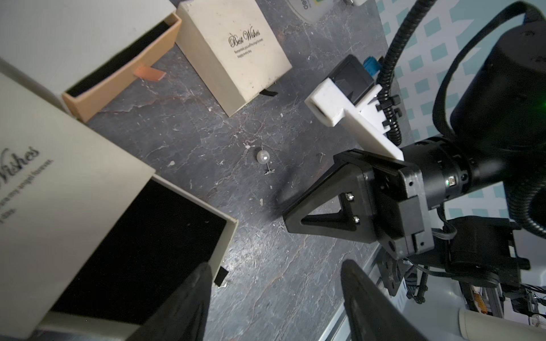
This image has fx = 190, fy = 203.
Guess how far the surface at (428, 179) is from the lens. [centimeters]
16 cm
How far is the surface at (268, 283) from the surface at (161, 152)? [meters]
0.15 m
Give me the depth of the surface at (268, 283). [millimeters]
187 mm
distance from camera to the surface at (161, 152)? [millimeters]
147 mm
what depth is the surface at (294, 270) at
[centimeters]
21 cm
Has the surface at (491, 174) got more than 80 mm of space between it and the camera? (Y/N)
Y
